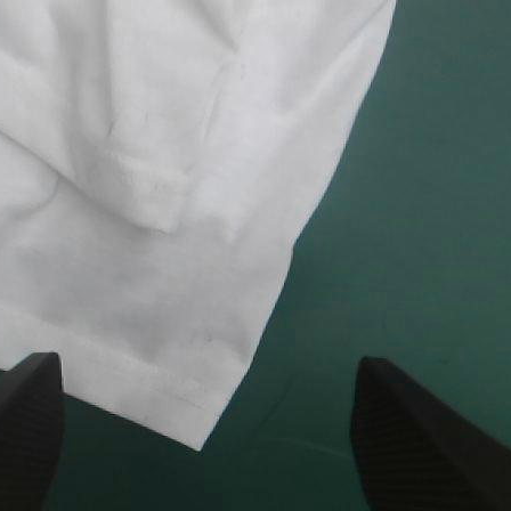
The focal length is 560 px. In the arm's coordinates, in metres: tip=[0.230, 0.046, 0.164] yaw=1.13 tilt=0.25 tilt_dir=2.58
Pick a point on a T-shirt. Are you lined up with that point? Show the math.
T-shirt: at (83, 179)
Where the gripper would land: (199, 310)
Error right in the picture ≈ -0.039 m
Error up in the picture ≈ 0.046 m
Picture right, in the arm's axes = (cos(yaw), sin(yaw)) = (cos(1.13), sin(1.13)) = (0.427, 0.904)
Picture up, in the arm's axes = (-sin(yaw), cos(yaw)) = (-0.904, 0.427)
Move = error right × picture right + error up × picture up = -0.039 × (0.427, 0.904) + 0.046 × (-0.904, 0.427) = (-0.058, -0.016) m
Target = tip + move = (0.230, 0.046) + (-0.058, -0.016) = (0.172, 0.030) m
Distance to move = √((-0.058)² + (-0.016)²) = 0.060 m
Lined up (within 0.02 m)? 0.060 ≥ 0.02, so no
